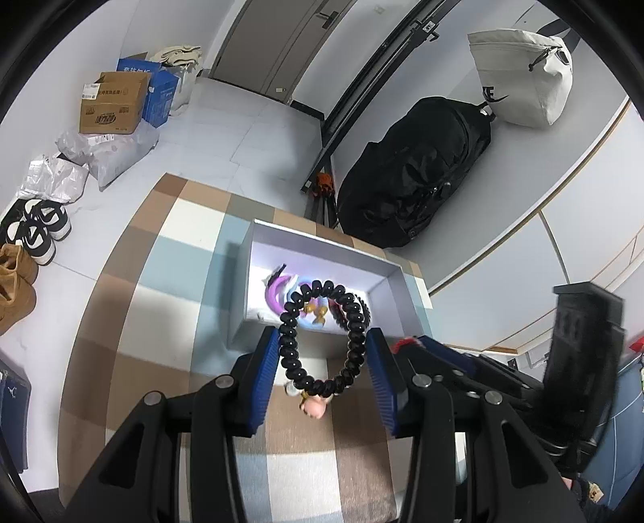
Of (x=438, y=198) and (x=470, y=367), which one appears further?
(x=438, y=198)

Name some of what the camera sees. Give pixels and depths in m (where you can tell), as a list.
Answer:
- pink charm [316,408]: 0.190 m
- grey open box [397,298]: 0.282 m
- black bag [415,173]: 0.463 m
- black beaded bracelet [291,354]

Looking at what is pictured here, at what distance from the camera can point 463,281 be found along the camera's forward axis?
0.51 m

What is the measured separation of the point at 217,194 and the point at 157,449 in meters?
0.30

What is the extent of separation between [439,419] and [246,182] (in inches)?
44.37

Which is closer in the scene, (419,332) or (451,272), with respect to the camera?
(419,332)

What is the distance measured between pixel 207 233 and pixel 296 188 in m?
1.01

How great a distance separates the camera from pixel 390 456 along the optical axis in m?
0.20

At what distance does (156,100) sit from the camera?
0.73 meters

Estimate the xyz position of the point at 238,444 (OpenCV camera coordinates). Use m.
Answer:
(-0.063, 0.131, 0.150)

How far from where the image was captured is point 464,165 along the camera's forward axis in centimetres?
42.7

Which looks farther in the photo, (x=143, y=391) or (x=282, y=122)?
(x=282, y=122)

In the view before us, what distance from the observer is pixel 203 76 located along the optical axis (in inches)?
62.26

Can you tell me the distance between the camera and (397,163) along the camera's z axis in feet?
1.60

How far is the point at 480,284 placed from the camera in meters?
0.53

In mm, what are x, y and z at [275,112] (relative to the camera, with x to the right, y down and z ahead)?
(-385, -1350, 1720)

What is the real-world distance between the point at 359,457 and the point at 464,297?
534 millimetres

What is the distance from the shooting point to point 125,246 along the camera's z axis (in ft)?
0.61
